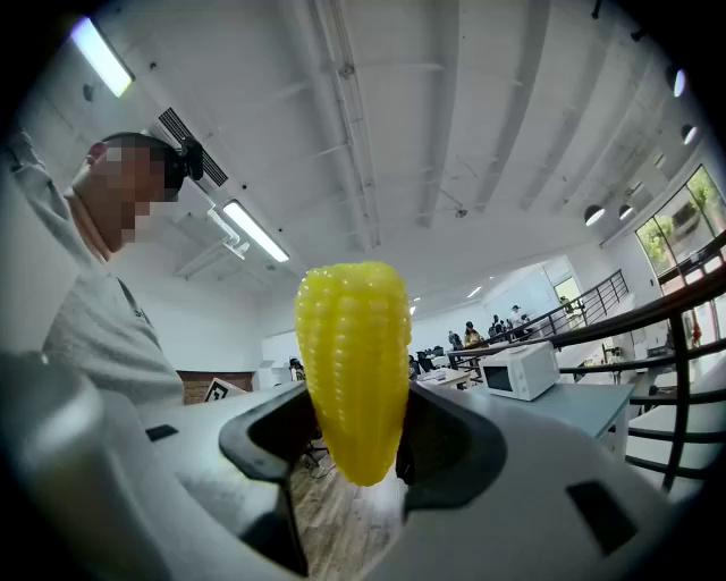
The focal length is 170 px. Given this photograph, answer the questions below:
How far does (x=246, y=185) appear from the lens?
1679mm

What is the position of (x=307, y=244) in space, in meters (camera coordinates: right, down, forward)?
(-1.029, -0.948, 3.001)

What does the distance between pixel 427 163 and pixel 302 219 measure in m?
2.153

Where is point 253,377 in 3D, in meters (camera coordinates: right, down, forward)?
(-2.167, 1.597, 2.848)

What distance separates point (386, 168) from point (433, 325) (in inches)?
262.65

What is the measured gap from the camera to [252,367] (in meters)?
2.809

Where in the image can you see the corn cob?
(354,369)

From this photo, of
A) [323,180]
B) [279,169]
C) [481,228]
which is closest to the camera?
[279,169]

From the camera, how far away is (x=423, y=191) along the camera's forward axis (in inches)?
105.16

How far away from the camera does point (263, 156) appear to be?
4.789ft

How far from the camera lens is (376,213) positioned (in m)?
2.633

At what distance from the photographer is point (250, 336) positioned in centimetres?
299.3

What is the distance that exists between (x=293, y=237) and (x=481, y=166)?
3695 mm

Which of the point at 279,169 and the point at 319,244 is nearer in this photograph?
the point at 279,169

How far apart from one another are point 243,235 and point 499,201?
5100 mm

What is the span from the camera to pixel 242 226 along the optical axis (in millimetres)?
1592

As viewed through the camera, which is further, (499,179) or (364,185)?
(499,179)

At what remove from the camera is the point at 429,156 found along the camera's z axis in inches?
81.92
